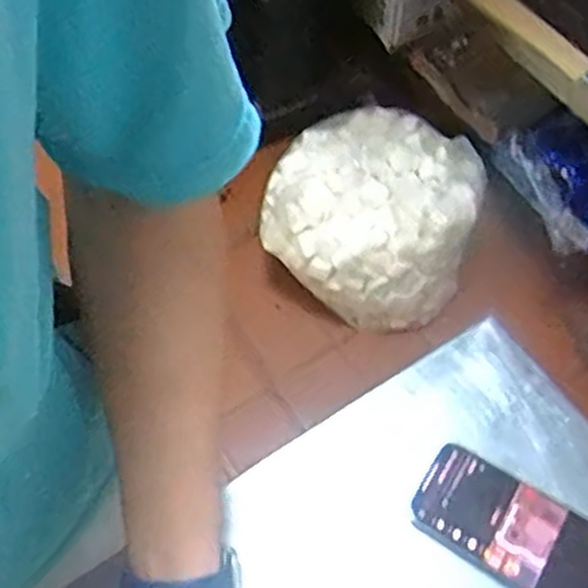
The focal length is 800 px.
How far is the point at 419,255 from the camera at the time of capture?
140.1cm

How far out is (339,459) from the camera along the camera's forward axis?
23.42 inches

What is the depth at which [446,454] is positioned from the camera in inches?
23.41

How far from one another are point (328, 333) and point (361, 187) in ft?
0.979

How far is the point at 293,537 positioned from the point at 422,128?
108.9cm

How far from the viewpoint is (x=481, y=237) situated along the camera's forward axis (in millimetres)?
1650

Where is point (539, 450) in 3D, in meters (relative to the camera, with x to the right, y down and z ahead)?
(0.187, 0.119, 0.612)

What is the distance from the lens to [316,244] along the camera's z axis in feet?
4.697

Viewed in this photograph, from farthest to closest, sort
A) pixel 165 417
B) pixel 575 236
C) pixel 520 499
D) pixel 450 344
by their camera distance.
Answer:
pixel 575 236 > pixel 450 344 > pixel 520 499 > pixel 165 417

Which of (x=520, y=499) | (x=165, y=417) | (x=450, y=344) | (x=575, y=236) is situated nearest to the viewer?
(x=165, y=417)

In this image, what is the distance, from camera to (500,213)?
1598 mm

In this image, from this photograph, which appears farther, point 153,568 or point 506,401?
point 506,401

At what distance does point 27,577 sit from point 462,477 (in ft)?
0.998

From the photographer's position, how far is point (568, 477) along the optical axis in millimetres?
599

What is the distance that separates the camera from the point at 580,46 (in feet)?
3.928

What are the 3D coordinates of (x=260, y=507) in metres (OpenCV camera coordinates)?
(-0.024, 0.152, 0.578)

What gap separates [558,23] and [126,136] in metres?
1.098

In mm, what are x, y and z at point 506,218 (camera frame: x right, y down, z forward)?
(426, -152, 1592)

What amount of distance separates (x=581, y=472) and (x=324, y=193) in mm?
919

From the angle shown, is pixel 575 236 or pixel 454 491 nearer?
pixel 454 491

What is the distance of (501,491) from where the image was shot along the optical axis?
0.581 m

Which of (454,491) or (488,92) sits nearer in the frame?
(454,491)

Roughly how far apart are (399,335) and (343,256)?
212 millimetres
